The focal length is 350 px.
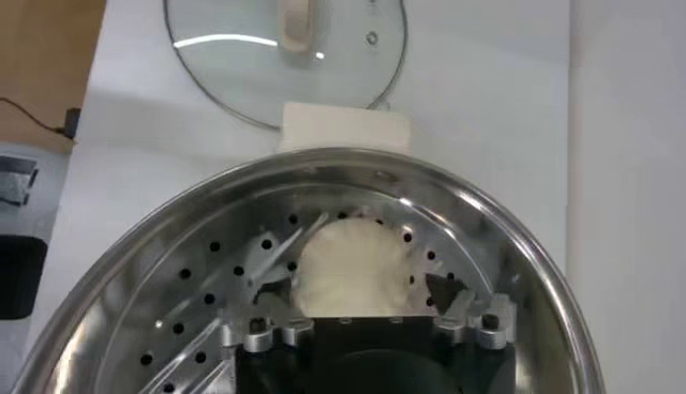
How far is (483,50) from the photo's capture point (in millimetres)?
456

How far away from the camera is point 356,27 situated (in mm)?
432

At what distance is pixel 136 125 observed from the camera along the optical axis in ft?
1.22

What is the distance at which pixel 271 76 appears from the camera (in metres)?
0.41

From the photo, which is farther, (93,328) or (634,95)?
(634,95)

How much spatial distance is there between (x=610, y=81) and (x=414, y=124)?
0.27m

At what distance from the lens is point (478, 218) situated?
9.73 inches

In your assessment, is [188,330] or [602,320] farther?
[602,320]

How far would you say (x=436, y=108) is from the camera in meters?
0.43

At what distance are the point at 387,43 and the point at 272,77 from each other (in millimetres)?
149

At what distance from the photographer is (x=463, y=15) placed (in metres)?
0.46

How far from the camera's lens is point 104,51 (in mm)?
376

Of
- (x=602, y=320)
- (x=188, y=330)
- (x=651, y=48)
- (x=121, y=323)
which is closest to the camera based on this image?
(x=121, y=323)

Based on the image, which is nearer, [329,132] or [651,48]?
[329,132]

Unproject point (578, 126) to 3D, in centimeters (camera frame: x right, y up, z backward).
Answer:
(30.1, 9.9, -45.3)

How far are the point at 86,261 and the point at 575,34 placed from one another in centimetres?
64.4

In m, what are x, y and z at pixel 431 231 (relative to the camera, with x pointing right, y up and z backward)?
(0.063, -0.021, -0.261)

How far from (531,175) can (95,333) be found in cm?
45.6

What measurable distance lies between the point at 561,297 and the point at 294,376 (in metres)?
0.17

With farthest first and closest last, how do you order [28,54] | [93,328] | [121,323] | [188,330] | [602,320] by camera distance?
[28,54] → [602,320] → [188,330] → [121,323] → [93,328]

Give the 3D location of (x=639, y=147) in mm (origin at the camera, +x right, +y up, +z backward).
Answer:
(379, 73, -451)

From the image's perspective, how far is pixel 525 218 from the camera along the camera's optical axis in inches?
16.81

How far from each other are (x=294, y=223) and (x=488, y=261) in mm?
143
